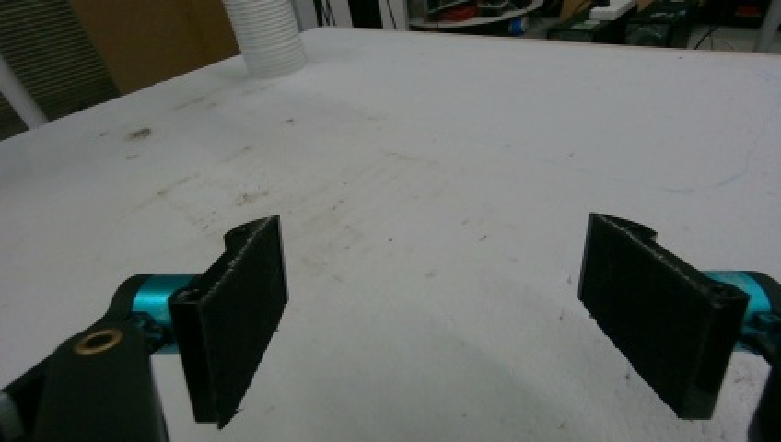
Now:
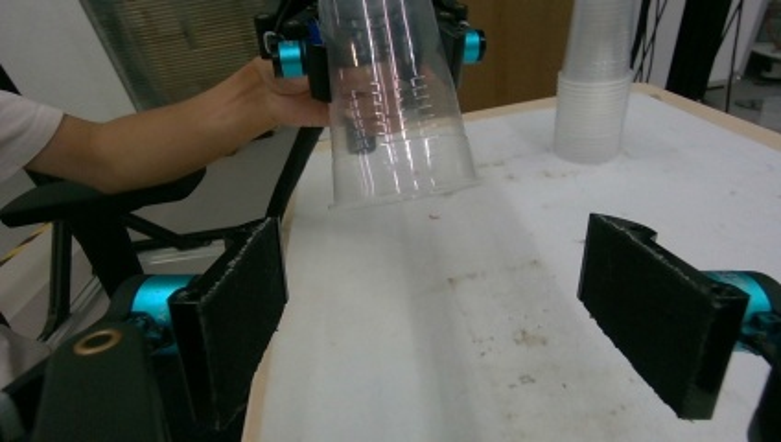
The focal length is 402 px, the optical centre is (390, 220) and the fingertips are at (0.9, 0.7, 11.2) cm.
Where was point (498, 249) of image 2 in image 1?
[208, 153]
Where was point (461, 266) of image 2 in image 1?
[170, 178]
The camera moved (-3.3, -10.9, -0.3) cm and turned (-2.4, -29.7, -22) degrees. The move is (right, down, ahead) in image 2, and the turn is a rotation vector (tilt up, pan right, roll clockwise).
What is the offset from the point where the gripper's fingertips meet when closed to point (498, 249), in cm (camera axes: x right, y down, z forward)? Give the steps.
In image 1: (208, 153)
Lens distortion: small
With the camera's turn undone = (208, 153) rotated by (2.4, 29.7, 22) degrees = (461, 120)
Shift in y = 120 - 249 = -129 px
Pixels from centre = 120 - 220 = -100 px
Depth = (focal length * move down - pixels from centre * move ahead) / shift = (402 * (-10.9) - (-100) * (-0.3)) / (-129) = (-4381.8 - 30) / (-129) = -4411.8 / (-129) = 34.2 cm
Right of the camera = (x - centre x) * depth / focal length = (498 - 390) * 34.2 / 402 = 9.2 cm
Down from the camera = (y - centre y) * depth / focal length = (249 - 220) * 34.2 / 402 = 2.5 cm
From the fingertips = (right, down, depth) - fingertips = (9.2, 2.5, 34.2) - (0.9, 0.7, 11.2) = (8.3, 1.8, 23.0) cm
If I closed now, would that point be between the fingertips? no
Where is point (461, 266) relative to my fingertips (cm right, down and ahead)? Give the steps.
In image 1: (170, 178)
Lens distortion: small
With the camera's turn undone = (170, 178) rotated by (2.4, 29.7, 22) degrees = (422, 133)
Shift in y = 133 - 266 = -133 px
Pixels from centre = 133 - 220 = -87 px
Depth = (focal length * move down - pixels from centre * move ahead) / shift = (402 * (-10.9) - (-87) * (-0.3)) / (-133) = (-4381.8 - 26.1) / (-133) = -4407.9 / (-133) = 33.1 cm
Right of the camera = (x - centre x) * depth / focal length = (461 - 390) * 33.1 / 402 = 5.8 cm
Down from the camera = (y - centre y) * depth / focal length = (266 - 220) * 33.1 / 402 = 3.8 cm
From the fingertips = (right, down, depth) - fingertips = (5.8, 3.8, 33.1) - (0.9, 0.7, 11.2) = (4.9, 3.1, 21.9) cm
If I closed now, would that point be between the fingertips? no
